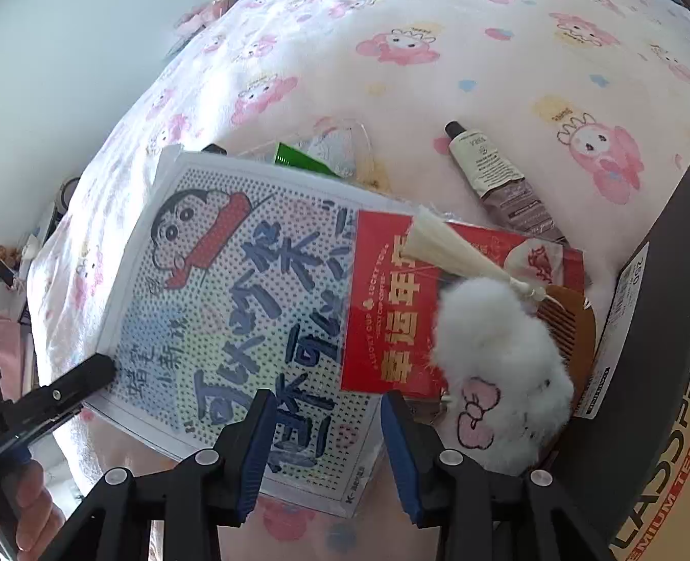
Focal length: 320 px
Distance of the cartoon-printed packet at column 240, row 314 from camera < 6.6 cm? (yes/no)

no

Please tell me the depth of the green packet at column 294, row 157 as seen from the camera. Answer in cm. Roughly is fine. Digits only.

20

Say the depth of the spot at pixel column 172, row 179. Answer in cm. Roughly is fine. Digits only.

17

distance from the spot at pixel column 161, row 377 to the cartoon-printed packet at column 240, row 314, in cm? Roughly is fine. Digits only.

6

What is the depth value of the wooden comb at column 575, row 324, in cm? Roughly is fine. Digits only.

14

